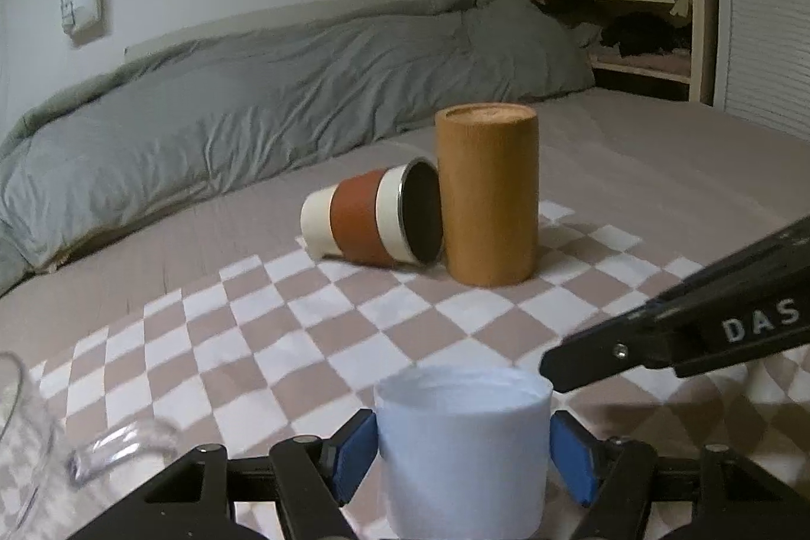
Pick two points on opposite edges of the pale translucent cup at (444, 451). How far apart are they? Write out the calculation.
Real size ~ 5.3 cm
Opposite edges: (379, 449), (550, 455)
Apparent size = sqrt((550 - 379)**2 + (455 - 449)**2) = 171 px
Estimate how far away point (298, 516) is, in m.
0.066
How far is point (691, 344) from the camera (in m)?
0.121
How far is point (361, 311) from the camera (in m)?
0.298
